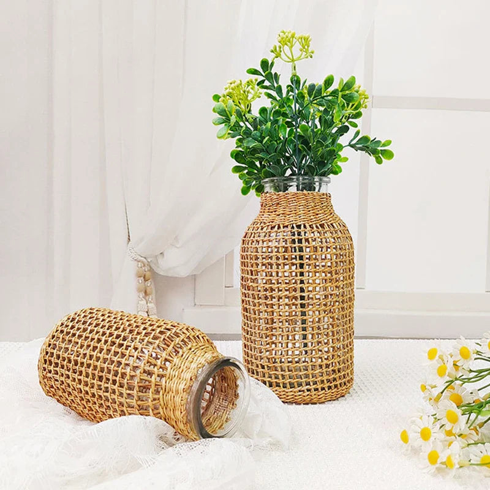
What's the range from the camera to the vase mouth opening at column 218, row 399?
710 millimeters
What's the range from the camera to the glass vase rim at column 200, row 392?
659 millimeters
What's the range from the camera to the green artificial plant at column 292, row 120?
829 millimeters
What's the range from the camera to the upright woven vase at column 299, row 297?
813 millimeters
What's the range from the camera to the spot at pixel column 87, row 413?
721 millimeters
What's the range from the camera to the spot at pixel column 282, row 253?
813 millimeters
